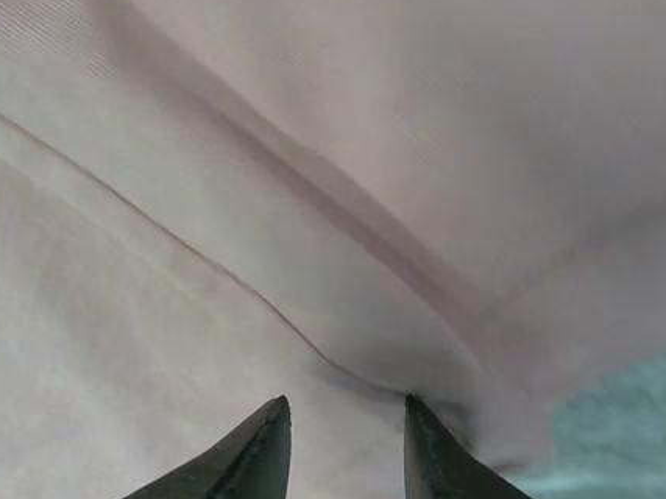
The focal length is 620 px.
1. Would the pink cloth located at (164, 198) remain out ahead of the end effector after it moves 2 inches forward?
no
2. Should you shift left or right to be lined up with the pink cloth?
left
